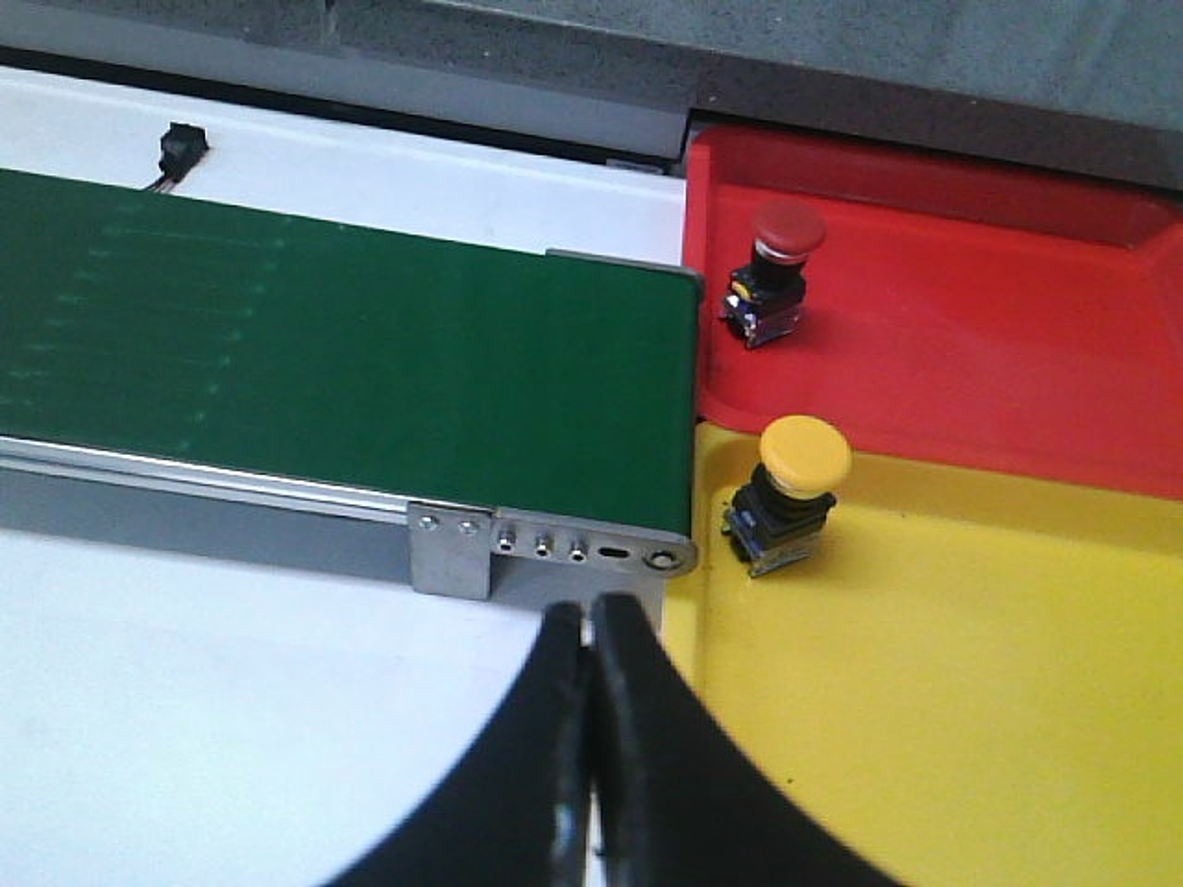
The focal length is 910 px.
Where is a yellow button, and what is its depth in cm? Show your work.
Pixel: (803, 448)
Edge pixels: (787, 416), (825, 492)
Size in the image = √((825 − 787)² + (492 − 416)²) = 85 px
Physical size ≈ 3.7 cm
Distance = focal length × physical size / size in the image = 910 × 3.7 / 85 = 39.6 cm
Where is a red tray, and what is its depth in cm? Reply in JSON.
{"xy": [991, 324], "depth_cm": 54.6}
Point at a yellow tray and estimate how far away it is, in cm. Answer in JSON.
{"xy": [954, 682], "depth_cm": 39.8}
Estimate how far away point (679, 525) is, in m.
0.354
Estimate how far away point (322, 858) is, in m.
0.330
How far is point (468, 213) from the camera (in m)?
0.563
